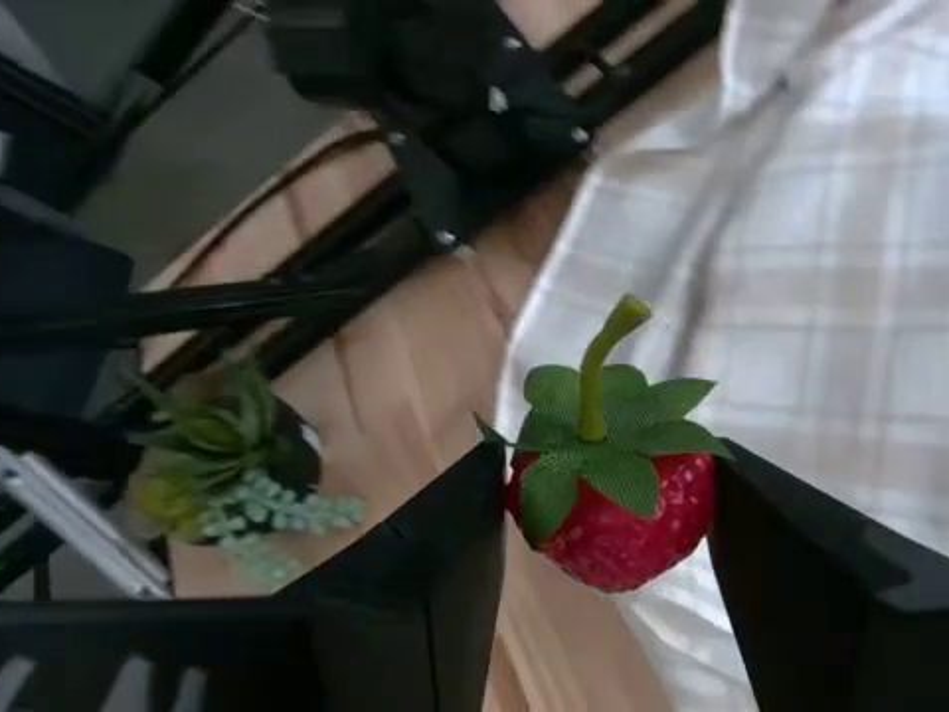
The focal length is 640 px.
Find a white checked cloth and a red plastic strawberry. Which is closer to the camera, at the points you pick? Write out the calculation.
White checked cloth: pixel (845, 238), depth: about 29.8 cm
Red plastic strawberry: pixel (611, 483), depth: about 8.8 cm
Comparison: 8.8 < 29.8
Closer: red plastic strawberry
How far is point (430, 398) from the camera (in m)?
0.41
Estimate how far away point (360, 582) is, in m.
0.06
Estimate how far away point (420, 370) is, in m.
0.42
